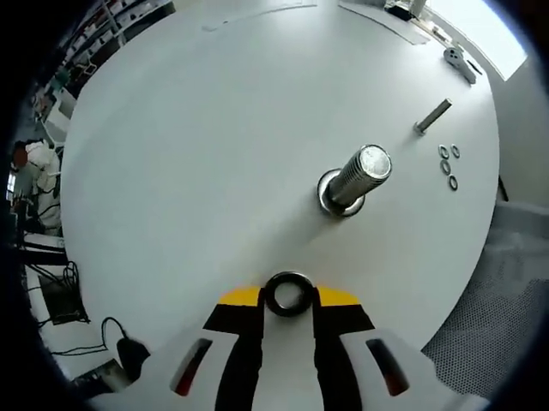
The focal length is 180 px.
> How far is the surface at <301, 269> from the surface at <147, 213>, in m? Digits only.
0.147
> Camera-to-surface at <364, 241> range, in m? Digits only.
0.133
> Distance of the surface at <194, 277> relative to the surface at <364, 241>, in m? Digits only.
0.140
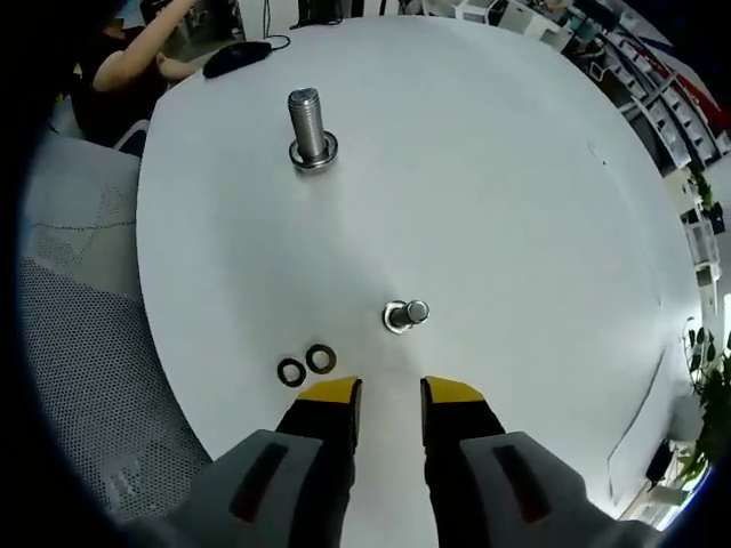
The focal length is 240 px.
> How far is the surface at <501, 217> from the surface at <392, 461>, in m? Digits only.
0.206
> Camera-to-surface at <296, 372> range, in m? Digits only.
0.141
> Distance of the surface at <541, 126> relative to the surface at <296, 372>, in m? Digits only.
0.379
